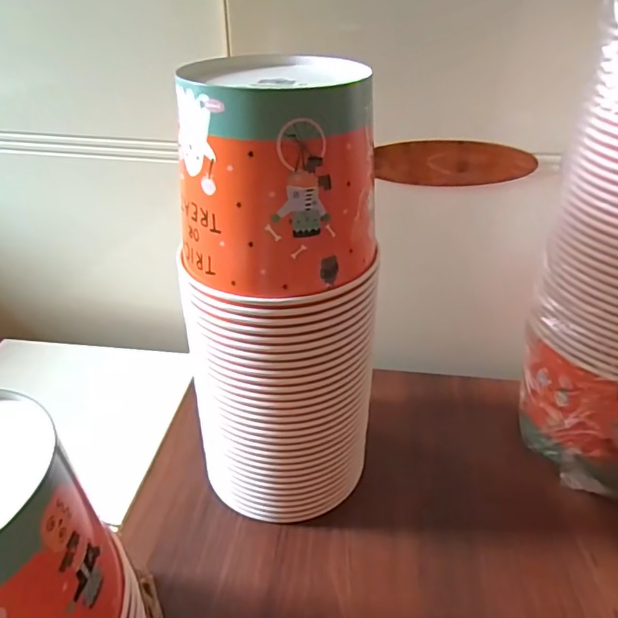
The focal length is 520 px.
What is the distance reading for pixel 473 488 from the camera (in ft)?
1.696

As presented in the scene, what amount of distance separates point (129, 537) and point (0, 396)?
20.7 centimetres

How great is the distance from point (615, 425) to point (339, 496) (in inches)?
10.36

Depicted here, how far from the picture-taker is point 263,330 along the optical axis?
366mm

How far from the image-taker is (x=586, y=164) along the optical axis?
417 mm

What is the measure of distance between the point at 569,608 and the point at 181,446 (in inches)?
15.08

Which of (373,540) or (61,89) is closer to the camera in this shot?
(373,540)

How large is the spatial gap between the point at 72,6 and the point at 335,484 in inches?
34.21

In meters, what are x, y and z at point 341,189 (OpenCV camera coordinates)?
(0.021, -0.078, 0.338)

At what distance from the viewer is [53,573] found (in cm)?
26.5

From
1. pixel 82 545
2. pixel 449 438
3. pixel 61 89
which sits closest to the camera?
pixel 82 545

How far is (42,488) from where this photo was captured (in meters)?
0.258

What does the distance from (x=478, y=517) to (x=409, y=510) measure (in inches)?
2.56

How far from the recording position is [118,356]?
2.556ft

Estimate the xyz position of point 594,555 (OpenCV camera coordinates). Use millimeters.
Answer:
(250, 216, 452)

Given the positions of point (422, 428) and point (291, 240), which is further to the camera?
point (422, 428)

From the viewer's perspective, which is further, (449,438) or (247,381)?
(449,438)

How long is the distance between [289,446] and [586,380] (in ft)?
0.901

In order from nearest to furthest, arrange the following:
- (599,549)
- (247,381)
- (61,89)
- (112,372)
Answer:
(247,381) → (599,549) → (112,372) → (61,89)

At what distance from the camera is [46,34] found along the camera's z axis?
2.761 feet

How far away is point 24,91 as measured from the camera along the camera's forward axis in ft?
2.750

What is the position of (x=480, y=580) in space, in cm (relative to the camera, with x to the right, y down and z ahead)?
(14.5, 22.9, 43.7)

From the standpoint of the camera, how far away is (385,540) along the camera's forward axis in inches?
18.19
